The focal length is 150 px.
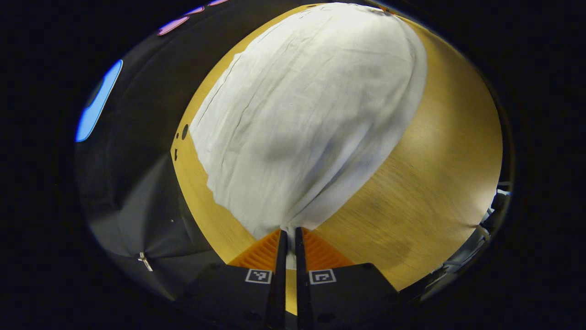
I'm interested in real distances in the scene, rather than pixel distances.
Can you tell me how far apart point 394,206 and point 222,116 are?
0.311m

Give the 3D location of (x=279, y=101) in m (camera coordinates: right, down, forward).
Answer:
(-0.017, -0.096, 0.168)

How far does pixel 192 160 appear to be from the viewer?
0.315 m

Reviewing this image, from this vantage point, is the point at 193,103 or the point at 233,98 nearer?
the point at 233,98

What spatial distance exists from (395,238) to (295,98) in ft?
0.671

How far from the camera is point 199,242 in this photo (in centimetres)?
44.0

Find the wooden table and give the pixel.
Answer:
(439, 174)

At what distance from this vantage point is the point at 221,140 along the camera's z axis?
0.237 metres

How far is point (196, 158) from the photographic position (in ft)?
0.993

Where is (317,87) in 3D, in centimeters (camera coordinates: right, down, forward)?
(2.8, -10.6, 14.4)

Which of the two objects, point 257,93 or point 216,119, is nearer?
point 257,93

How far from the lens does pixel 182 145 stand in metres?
0.368

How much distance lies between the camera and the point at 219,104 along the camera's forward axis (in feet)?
0.840

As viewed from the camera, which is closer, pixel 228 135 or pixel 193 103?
pixel 228 135

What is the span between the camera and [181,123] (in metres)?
0.399

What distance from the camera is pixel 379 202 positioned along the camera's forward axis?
0.115 metres

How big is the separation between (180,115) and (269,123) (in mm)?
480

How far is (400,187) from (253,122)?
19.9cm
